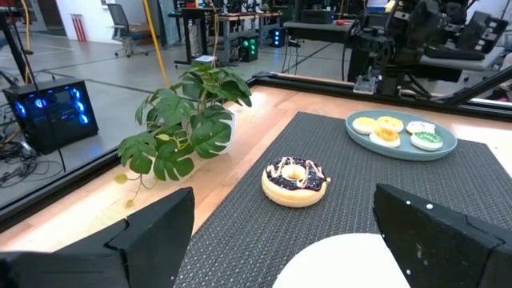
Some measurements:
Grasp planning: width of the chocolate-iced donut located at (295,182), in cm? Around 8.1 cm across.
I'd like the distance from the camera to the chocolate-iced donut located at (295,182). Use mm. Roughly 317 mm.
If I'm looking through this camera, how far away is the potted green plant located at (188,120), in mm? It's roughly 349 mm from the lens.
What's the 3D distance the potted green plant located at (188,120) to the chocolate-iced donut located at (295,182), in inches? I'd say 6.4 in.
